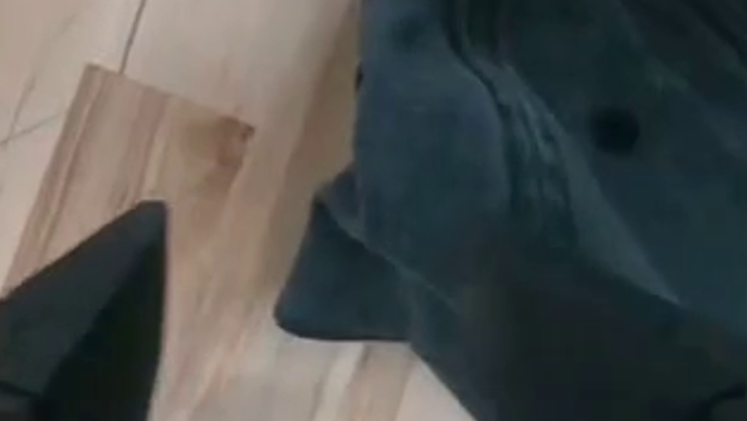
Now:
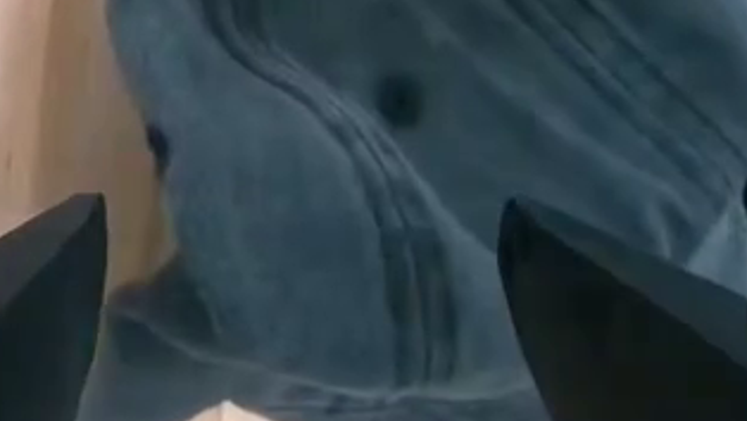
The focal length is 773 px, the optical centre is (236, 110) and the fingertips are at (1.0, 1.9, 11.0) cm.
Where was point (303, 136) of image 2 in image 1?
[473, 107]
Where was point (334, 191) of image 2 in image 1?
[485, 149]
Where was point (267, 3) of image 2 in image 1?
[504, 21]
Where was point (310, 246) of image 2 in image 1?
[447, 173]
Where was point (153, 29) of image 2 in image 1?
[390, 10]
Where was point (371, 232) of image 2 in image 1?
[501, 186]
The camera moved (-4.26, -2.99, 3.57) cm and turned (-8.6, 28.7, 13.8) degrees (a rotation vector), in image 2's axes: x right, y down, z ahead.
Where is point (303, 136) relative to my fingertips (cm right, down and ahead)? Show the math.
Match in image 1: (473, 107)
Lens distortion: small
Without the rotation = (473, 107) rotated by (8.6, -28.7, -13.8) degrees = (58, -19)
Parallax in x = 58 - 303 = -245 px
Pixels from centre = 58 - 236 = -178 px
Depth = (focal length * move right - pixels from centre * move ahead) / parallax = (773 * (-4.26) - (-178) * 3.57) / (-245) = (-3292.98 - (-635.46)) / (-245) = -2657.52 / (-245) = 10.8 cm
Right of the camera = (x - centre x) * depth / focal length = (303 - 236) * 10.8 / 773 = 0.9 cm
Down from the camera = (y - centre y) * depth / focal length = (136 - 110) * 10.8 / 773 = 0.4 cm
From the fingertips = (right, down, depth) - fingertips = (0.9, 0.4, 10.8) - (1.0, 1.9, 11.0) = (-0.1, -1.5, -0.2) cm
If I closed now, would that point be between the fingertips? maybe
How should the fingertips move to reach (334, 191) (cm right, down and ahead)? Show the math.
Match in image 1: (485, 149)
Lens distortion: small
Without the rotation = (485, 149) rotated by (8.6, -28.7, -13.8) degrees = (79, 19)
Parallax in x = 79 - 334 = -255 px
Pixels from centre = 79 - 236 = -157 px
Depth = (focal length * move right - pixels from centre * move ahead) / parallax = (773 * (-4.26) - (-157) * 3.57) / (-255) = (-3292.98 - (-560.49)) / (-255) = -2732.49 / (-255) = 10.7 cm
Right of the camera = (x - centre x) * depth / focal length = (334 - 236) * 10.7 / 773 = 1.4 cm
Down from the camera = (y - centre y) * depth / focal length = (191 - 110) * 10.7 / 773 = 1.1 cm
From the fingertips = (right, down, depth) - fingertips = (1.4, 1.1, 10.7) - (1.0, 1.9, 11.0) = (0.4, -0.8, -0.3) cm
If I closed now, would that point be between the fingertips? yes
